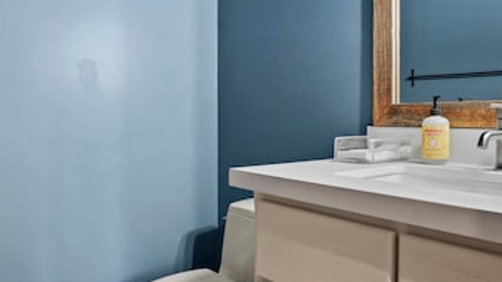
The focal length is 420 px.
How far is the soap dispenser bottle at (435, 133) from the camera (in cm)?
108.9
